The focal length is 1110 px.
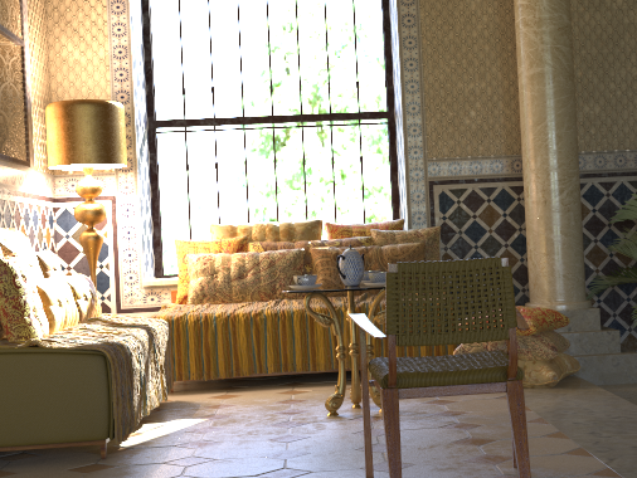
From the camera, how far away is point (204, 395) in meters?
10.3

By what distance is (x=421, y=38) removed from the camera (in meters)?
11.9

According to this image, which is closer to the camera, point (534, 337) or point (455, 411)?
point (455, 411)

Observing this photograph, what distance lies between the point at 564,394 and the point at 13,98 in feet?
18.8

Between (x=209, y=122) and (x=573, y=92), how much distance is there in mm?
4189

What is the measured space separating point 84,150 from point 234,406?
3016 mm

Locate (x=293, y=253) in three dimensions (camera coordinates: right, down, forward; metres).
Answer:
(-0.24, 0.14, 11.22)

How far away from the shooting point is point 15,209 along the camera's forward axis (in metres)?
10.3

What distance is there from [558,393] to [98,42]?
20.1 ft

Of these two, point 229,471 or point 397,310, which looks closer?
point 397,310

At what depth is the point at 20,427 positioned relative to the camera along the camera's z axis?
7.24 meters

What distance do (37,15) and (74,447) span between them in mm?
5266

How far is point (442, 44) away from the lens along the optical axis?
11.9m

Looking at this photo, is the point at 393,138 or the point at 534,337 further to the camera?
the point at 393,138

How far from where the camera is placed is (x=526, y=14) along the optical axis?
437 inches

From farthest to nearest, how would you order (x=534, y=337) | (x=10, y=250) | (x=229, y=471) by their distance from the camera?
(x=534, y=337) > (x=10, y=250) > (x=229, y=471)

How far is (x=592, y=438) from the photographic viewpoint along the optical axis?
6.95 m

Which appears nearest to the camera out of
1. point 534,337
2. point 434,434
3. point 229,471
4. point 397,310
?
point 397,310

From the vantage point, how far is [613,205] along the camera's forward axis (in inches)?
470

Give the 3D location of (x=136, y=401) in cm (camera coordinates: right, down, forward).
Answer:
(-126, 114, 796)

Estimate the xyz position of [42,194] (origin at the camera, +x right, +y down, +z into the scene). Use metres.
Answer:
(-2.72, -0.44, 11.32)

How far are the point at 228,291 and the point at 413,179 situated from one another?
2.36 meters

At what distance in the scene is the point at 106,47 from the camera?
1190 centimetres
